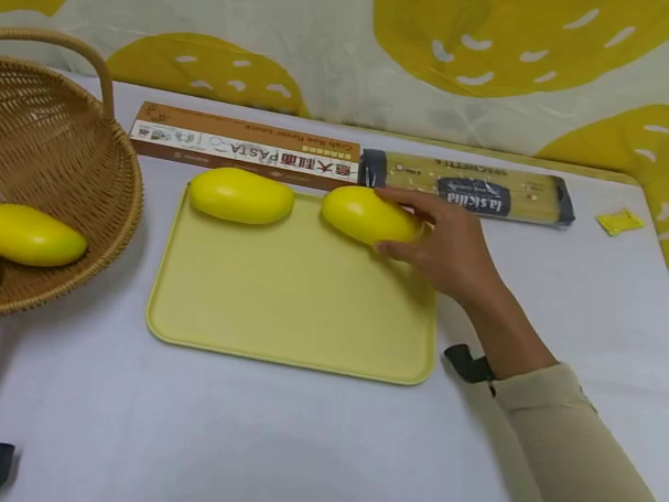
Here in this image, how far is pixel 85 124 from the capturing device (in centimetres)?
50.0

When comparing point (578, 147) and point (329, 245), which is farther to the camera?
point (578, 147)

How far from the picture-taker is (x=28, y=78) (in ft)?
1.630

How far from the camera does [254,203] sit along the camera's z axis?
22.40 inches

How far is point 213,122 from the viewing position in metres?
0.608

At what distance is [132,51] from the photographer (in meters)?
0.590

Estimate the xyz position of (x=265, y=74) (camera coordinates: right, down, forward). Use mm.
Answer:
(-86, -244, 620)

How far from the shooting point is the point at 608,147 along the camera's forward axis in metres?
0.738

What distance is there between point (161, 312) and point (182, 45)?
0.348m

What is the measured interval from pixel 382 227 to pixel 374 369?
169mm

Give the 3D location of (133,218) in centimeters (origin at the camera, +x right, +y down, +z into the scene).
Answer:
(-18.4, -3.2, 45.5)

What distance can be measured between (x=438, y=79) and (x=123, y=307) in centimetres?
46.3

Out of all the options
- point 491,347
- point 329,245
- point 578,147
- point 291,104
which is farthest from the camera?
point 578,147

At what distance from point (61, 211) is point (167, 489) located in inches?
12.83

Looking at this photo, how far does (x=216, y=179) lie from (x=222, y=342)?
7.65 inches

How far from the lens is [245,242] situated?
0.570 m

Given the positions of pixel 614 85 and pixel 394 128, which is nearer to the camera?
pixel 614 85

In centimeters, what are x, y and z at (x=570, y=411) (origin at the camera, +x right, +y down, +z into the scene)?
(18.6, 14.0, 45.9)

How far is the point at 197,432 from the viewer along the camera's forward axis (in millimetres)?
480

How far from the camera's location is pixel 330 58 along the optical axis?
57.6cm

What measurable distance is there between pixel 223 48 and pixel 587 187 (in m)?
0.534

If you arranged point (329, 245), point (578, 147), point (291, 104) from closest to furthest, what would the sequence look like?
1. point (329, 245)
2. point (291, 104)
3. point (578, 147)
